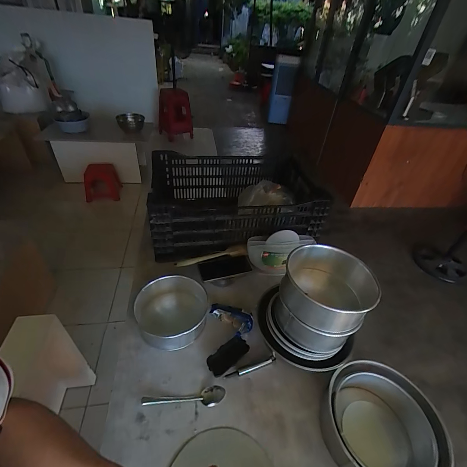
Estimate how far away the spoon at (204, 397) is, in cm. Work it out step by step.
Opposite edges: (142, 405), (225, 392)
Physical size across the line of sight ~ 18.4 cm
Size in pixels = sqrt((225 - 142)**2 + (405 - 392)**2) = 84 px
Focal length ~ 260 px
Distance from the camera = focal length * physical size / size in pixels = 260 * 18.4 / 84 = 57.0 cm
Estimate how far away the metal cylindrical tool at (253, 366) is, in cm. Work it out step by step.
Opposite edges: (225, 378), (275, 357)
Physical size across the line of sight ~ 13.2 cm
Size in pixels = sqrt((275 - 225)**2 + (378 - 357)**2) = 54 px
Distance from the camera = focal length * physical size / size in pixels = 260 * 13.2 / 54 = 63.6 cm
